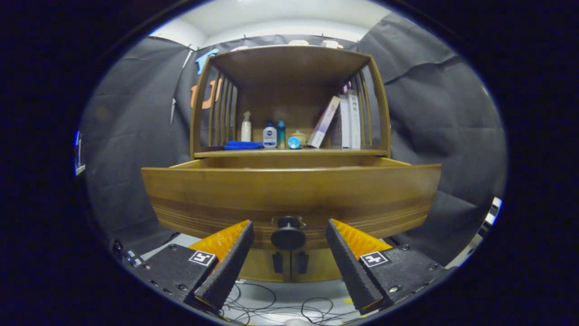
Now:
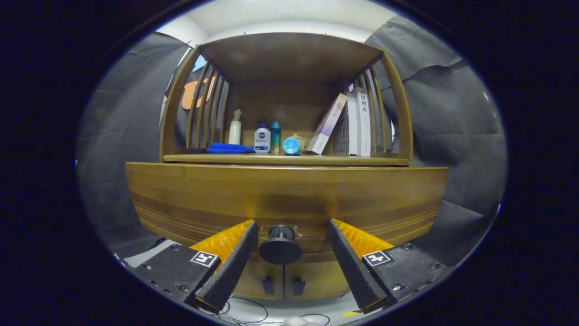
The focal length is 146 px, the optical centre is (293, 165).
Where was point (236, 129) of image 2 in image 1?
[247, 129]
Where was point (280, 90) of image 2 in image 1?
[284, 88]
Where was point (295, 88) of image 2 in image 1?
[298, 86]
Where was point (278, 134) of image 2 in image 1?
[283, 131]
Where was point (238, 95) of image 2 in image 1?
[246, 98]
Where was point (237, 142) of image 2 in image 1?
[248, 139]
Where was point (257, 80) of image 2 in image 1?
[261, 80]
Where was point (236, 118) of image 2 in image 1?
[246, 119]
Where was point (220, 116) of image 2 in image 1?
[232, 117]
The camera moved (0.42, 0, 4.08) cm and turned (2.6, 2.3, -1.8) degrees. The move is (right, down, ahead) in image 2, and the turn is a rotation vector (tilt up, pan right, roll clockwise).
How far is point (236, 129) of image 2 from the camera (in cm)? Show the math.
Same point in image 1: (247, 129)
Lens distortion: too large to triangulate
Estimated depth ≈ 57.3 cm
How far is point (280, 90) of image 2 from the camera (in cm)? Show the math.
Same point in image 1: (284, 88)
Lens distortion: too large to triangulate
Estimated depth ≈ 61.2 cm
